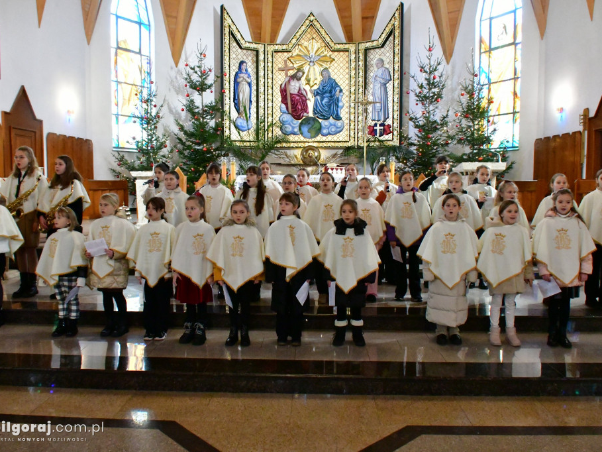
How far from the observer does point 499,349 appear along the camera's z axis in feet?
13.7

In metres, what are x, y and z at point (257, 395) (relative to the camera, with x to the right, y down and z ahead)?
(-0.32, 1.25, 3.54)

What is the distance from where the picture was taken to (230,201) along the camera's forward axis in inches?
215

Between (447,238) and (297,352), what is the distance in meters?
1.66

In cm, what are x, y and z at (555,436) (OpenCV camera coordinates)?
(156, 129, 296)

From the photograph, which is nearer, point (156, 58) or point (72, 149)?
point (72, 149)

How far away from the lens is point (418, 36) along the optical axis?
13050 mm

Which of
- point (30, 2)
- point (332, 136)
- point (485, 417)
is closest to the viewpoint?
point (485, 417)

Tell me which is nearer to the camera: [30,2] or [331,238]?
[331,238]

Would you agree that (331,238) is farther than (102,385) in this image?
Yes

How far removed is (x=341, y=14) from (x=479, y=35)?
3.85 m

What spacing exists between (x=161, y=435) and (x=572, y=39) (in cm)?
1147

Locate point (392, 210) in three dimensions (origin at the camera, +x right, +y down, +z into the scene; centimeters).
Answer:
(102, -17, 537)

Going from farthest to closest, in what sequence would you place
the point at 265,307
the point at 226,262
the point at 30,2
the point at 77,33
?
the point at 77,33 → the point at 30,2 → the point at 265,307 → the point at 226,262

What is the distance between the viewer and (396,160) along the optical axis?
506 inches

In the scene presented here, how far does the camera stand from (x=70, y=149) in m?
10.7

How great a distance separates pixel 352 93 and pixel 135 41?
6030 millimetres

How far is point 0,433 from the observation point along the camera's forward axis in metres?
2.95

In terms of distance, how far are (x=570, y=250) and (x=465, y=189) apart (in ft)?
6.19

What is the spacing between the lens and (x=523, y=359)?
3919mm

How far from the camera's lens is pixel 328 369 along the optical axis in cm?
366

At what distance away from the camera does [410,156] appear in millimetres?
12693

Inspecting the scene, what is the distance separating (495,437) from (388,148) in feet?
34.8
